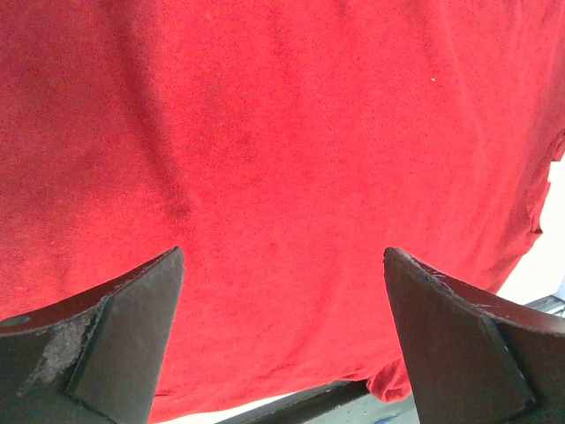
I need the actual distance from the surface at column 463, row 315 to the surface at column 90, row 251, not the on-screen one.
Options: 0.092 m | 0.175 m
0.175 m
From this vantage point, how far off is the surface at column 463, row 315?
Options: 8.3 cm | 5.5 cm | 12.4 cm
8.3 cm
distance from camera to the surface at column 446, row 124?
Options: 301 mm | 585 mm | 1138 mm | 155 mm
301 mm
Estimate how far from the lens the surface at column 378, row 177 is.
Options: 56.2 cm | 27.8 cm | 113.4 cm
27.8 cm
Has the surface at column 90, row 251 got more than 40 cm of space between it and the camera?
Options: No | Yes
No
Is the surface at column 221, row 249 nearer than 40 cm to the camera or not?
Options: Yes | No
Yes
